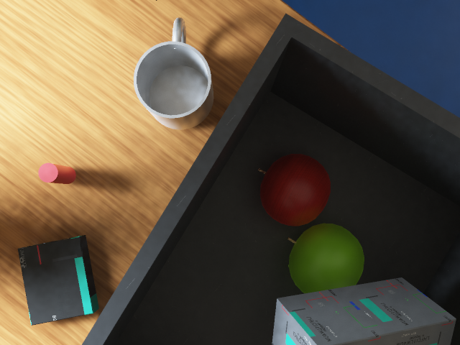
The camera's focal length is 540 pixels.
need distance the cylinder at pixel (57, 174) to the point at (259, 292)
approximately 26.1 cm

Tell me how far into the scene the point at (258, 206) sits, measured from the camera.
approximately 63.3 cm

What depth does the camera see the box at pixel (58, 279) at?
approximately 60.4 cm

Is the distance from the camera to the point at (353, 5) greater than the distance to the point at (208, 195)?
yep

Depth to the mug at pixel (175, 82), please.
approximately 63.8 cm

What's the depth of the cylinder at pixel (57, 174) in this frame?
approximately 57.0 cm

